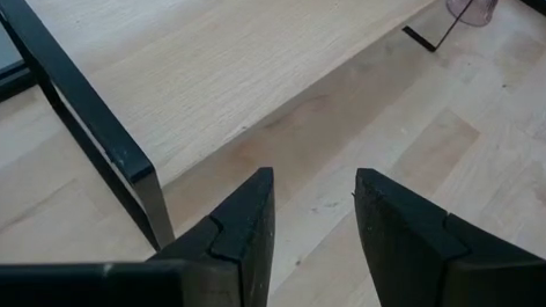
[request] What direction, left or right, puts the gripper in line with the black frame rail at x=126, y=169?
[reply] left
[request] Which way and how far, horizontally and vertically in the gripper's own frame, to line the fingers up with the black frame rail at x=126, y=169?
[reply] left 7.4 cm, down 2.0 cm
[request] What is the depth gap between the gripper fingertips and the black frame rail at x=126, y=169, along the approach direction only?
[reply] about 4.3 cm
